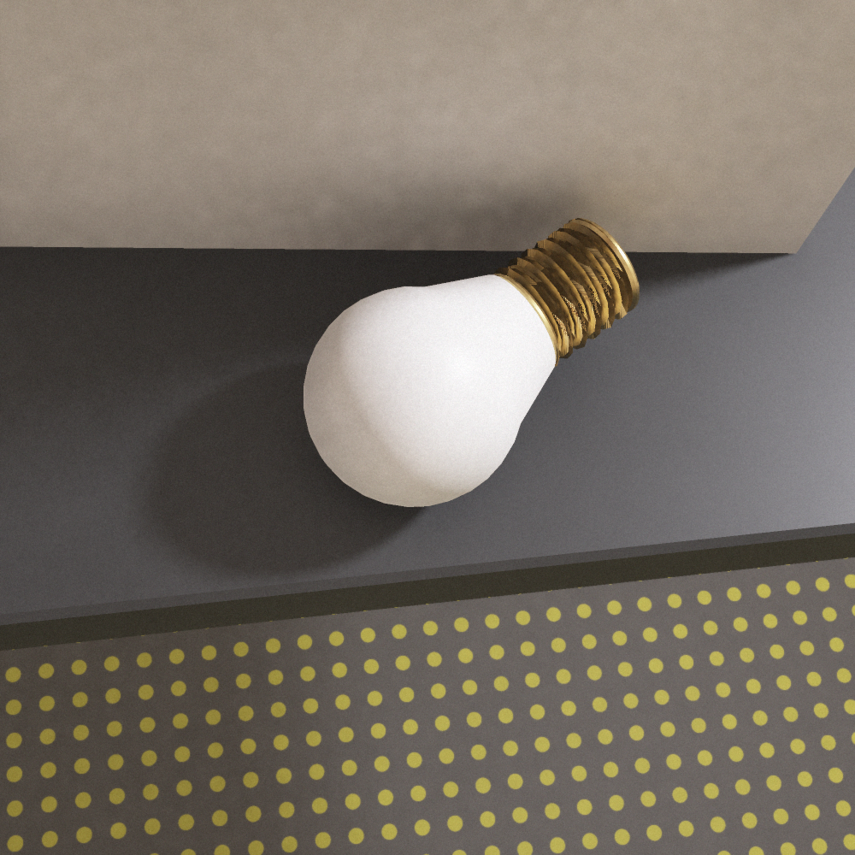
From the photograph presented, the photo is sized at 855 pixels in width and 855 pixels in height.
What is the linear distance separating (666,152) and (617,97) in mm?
25

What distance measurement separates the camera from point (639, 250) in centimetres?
32.6

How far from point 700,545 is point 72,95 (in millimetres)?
170

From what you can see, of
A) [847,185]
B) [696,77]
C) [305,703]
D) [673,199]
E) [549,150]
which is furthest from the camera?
[305,703]

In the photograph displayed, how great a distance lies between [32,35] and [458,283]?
99 mm

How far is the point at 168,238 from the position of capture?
0.32m

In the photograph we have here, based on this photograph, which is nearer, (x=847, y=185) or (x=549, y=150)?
(x=549, y=150)

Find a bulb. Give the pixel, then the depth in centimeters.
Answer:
(456, 366), 26.1 centimeters

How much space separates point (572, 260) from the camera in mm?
285

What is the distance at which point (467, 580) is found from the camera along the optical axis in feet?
0.99

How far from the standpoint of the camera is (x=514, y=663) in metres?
1.16

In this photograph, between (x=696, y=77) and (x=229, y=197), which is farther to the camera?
(x=229, y=197)

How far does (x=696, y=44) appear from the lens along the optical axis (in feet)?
0.81

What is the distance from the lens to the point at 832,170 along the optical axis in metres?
0.29

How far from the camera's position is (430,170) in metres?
0.29

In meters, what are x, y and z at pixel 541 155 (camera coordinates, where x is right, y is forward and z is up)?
(0.025, 0.284, 0.060)

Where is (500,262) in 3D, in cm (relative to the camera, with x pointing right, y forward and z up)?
(1.8, 32.3, 4.1)

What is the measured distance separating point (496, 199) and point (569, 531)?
79 mm
